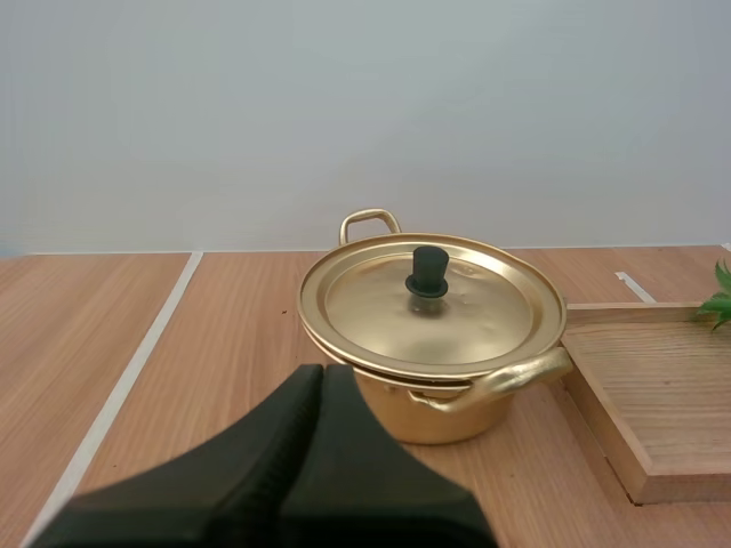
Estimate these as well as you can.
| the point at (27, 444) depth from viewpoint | 26.6 centimetres |
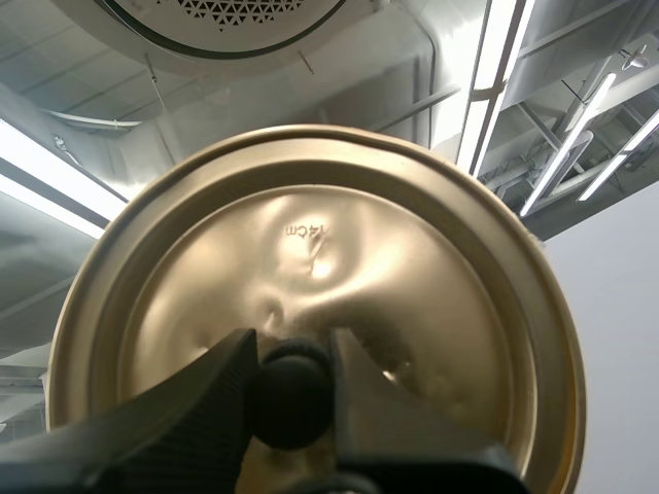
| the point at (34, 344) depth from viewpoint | 256.1 centimetres |
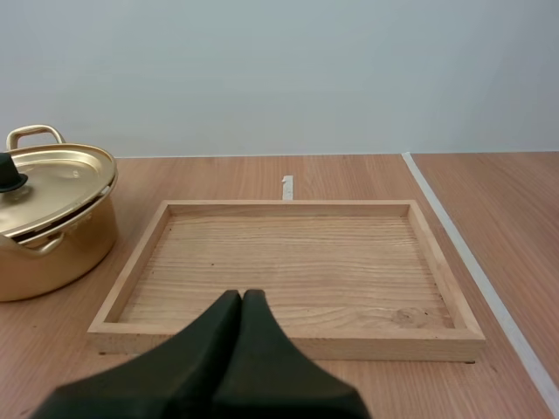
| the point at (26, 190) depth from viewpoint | 28.0 centimetres |
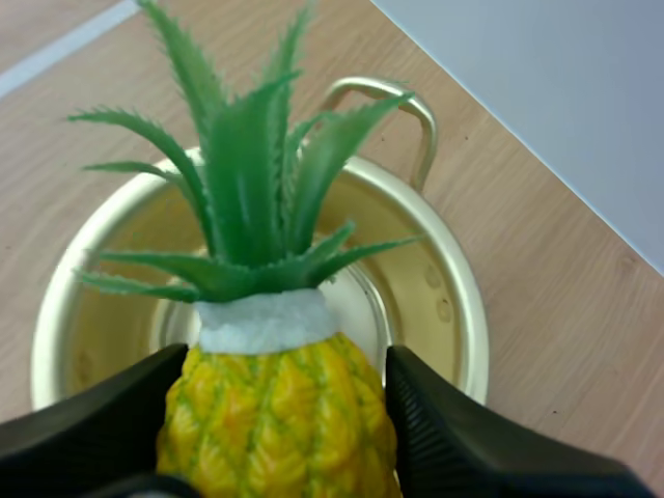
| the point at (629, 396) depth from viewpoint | 26.2 centimetres |
